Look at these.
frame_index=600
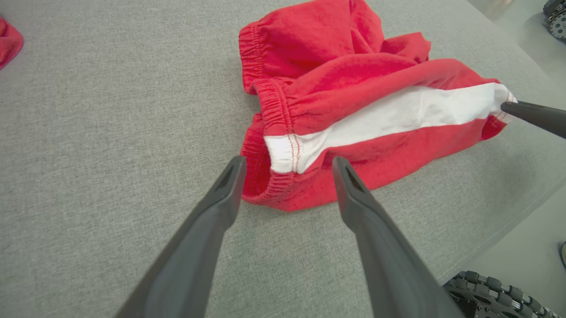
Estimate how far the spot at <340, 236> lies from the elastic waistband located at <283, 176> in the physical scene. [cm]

8.7 cm.

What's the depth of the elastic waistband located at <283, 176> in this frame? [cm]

12.4 cm.

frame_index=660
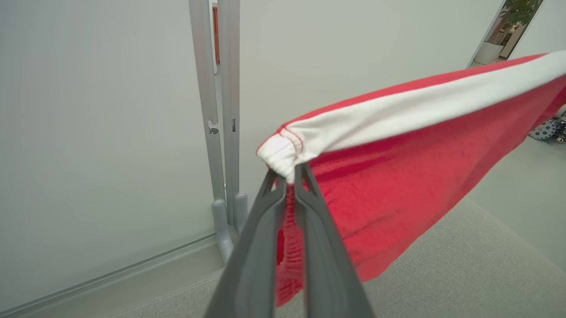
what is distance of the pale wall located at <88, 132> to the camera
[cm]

37.8 cm.

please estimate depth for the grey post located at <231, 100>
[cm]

46.7 cm.

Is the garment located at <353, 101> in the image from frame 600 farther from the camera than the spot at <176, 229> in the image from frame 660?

No.

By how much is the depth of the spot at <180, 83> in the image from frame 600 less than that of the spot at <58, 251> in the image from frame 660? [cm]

29.7 cm.

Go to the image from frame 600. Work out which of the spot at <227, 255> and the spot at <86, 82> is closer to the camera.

The spot at <227, 255>.

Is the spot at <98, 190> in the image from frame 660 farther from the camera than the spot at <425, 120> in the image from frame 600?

Yes.

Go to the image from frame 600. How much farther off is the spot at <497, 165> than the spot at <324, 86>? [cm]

10.4 cm.

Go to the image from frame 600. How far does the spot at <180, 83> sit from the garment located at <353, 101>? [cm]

15.3 cm.

